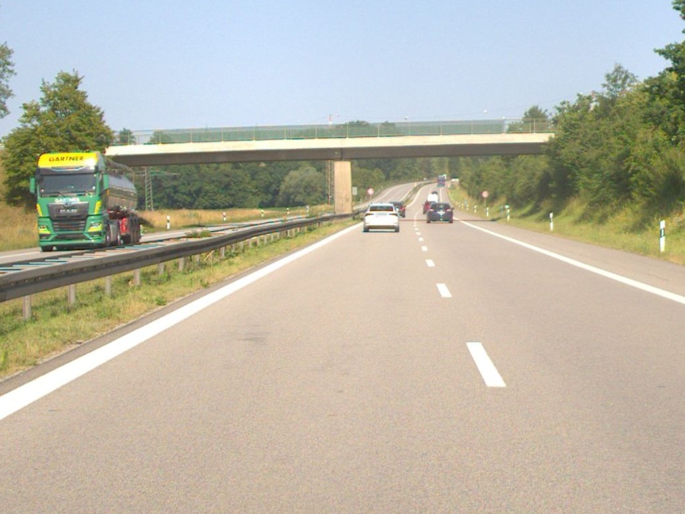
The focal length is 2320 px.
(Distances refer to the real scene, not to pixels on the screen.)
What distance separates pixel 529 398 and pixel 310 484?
17.8 feet

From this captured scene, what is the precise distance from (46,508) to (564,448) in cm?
391

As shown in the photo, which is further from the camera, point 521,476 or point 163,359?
point 163,359

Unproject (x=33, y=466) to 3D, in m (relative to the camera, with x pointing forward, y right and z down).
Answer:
(13.18, -1.74, 1.17)

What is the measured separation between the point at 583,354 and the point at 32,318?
6882 millimetres

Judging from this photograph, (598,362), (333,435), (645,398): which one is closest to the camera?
(333,435)

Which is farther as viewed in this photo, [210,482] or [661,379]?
[661,379]

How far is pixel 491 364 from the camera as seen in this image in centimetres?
2107

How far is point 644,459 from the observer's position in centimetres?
1356

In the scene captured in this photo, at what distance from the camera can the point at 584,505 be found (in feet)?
38.3

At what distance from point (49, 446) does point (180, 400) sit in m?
3.13

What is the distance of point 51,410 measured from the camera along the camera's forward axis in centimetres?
1650

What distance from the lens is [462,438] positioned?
14.6 m

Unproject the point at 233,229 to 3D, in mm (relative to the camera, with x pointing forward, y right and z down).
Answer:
(56912, -2659, -674)

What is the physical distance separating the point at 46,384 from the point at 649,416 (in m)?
5.18

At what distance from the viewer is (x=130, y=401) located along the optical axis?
56.9 feet

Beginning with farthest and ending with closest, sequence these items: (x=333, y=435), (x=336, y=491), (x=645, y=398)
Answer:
(x=645, y=398) → (x=333, y=435) → (x=336, y=491)

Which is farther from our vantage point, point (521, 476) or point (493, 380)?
point (493, 380)

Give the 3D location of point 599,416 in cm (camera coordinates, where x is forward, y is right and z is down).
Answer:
(1619, 180, 111)

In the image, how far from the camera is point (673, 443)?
14432mm

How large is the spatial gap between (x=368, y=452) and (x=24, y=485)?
8.04 feet

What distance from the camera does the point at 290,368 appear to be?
20.9m

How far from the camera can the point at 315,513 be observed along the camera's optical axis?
11.2 m
